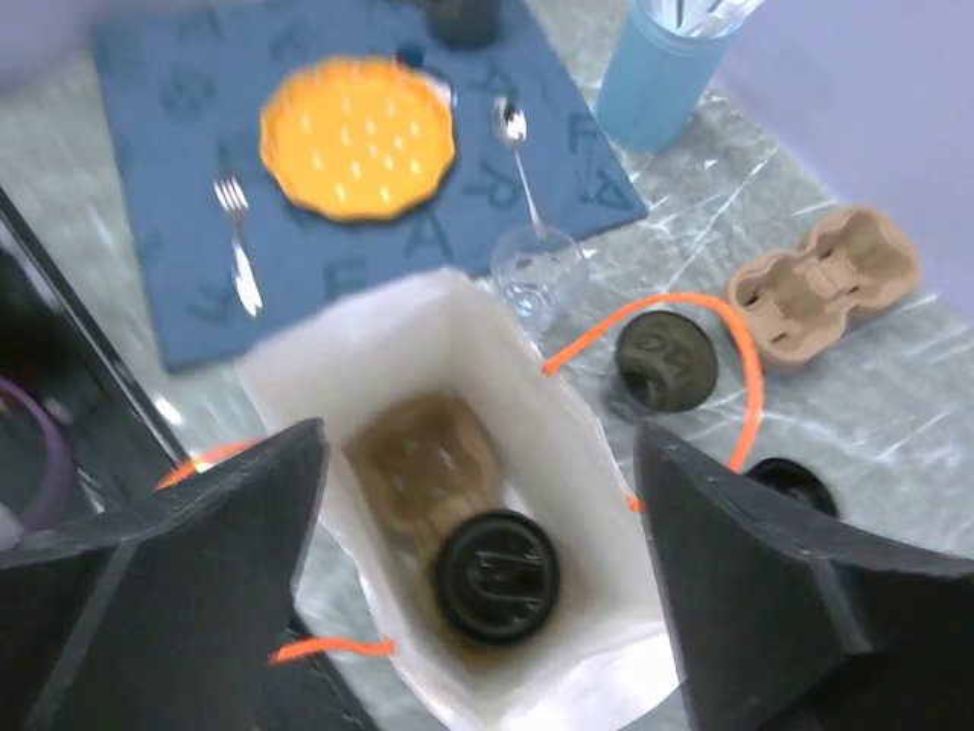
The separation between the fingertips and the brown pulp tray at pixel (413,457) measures 0.383 meters.
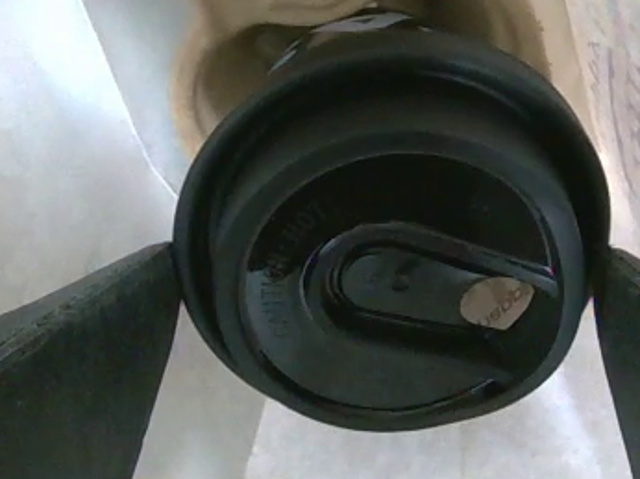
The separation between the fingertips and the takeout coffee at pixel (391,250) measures 0.014 meters.
